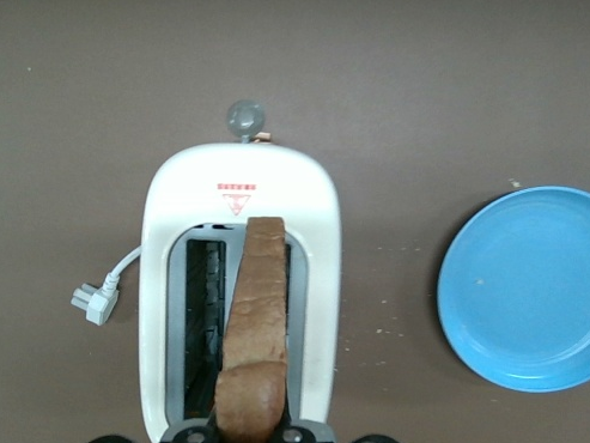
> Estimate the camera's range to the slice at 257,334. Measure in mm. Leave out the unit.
145
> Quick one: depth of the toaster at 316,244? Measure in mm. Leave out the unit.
291
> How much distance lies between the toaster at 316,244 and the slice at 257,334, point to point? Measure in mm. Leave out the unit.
150
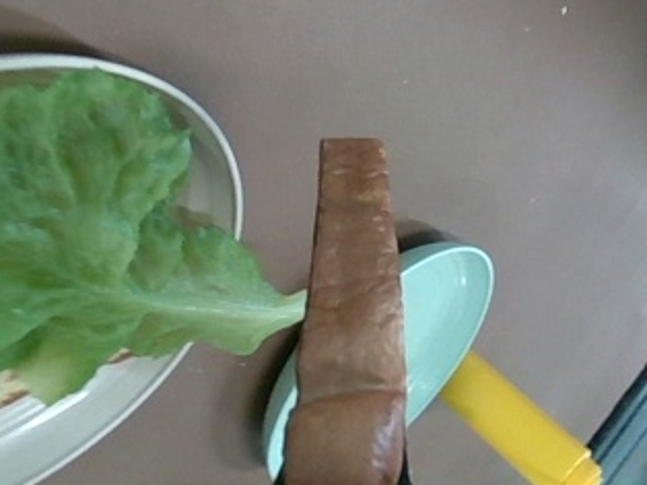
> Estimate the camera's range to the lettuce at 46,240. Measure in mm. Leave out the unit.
239
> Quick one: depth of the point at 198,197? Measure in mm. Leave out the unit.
333
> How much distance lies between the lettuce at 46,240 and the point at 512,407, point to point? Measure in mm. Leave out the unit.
473
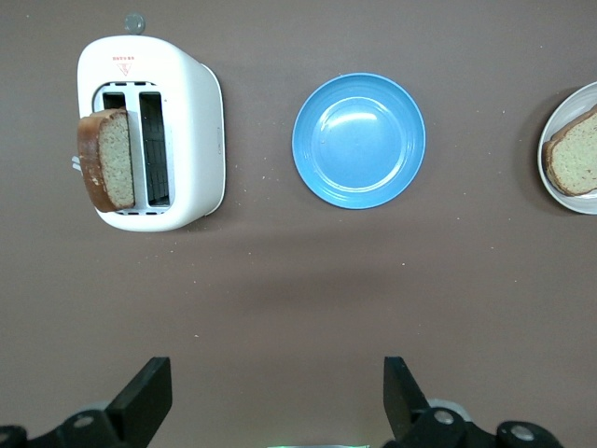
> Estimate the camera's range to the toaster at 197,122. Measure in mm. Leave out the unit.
427
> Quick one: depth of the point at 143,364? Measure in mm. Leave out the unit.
649
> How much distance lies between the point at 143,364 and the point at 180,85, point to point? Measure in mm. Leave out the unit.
499
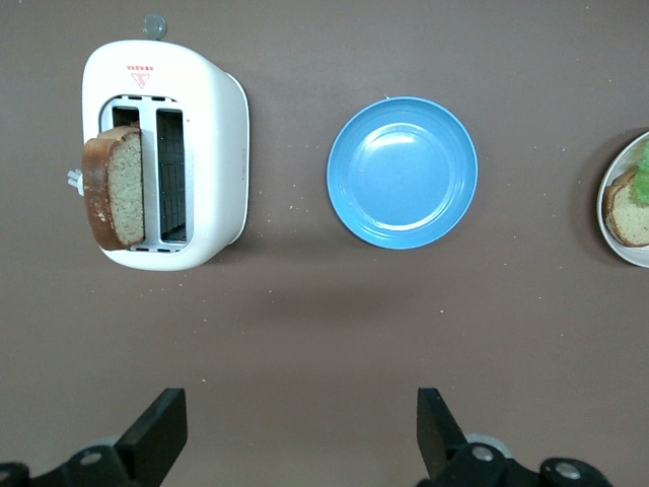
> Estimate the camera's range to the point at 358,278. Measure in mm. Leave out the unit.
571
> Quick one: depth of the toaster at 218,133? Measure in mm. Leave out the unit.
384
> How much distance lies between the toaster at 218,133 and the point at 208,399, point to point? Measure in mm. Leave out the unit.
426
